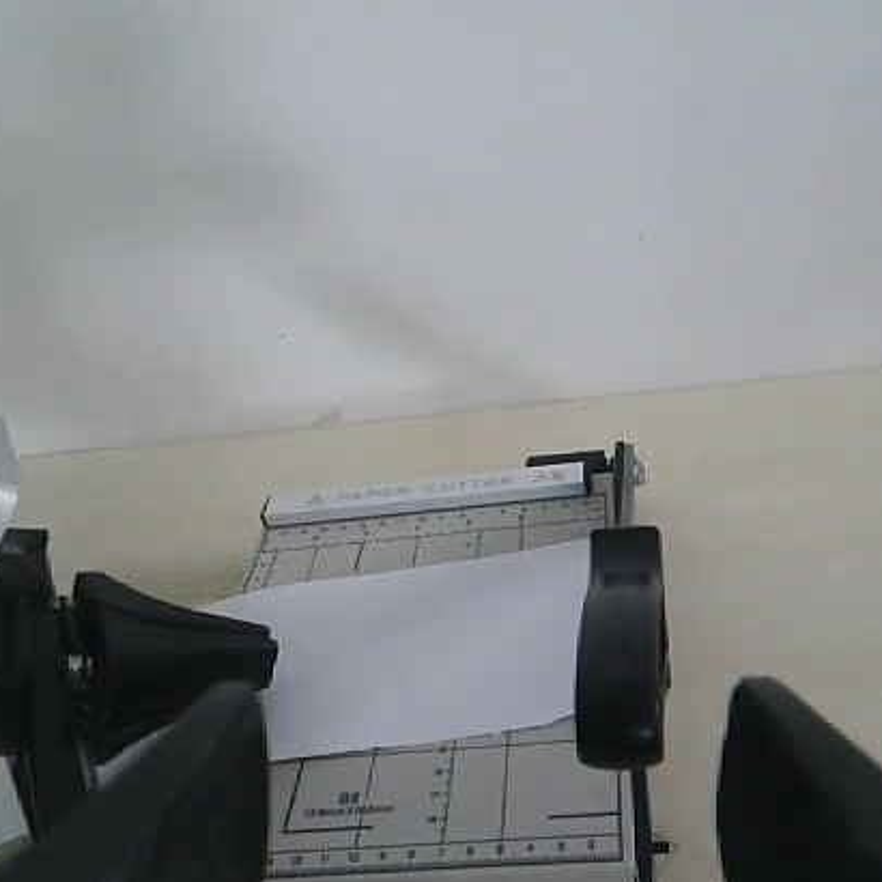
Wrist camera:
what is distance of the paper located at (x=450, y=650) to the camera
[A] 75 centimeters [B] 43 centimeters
[B] 43 centimeters
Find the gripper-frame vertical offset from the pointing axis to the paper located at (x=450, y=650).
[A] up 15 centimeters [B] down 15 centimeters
[B] down 15 centimeters
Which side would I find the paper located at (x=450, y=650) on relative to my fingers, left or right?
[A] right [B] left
[B] left
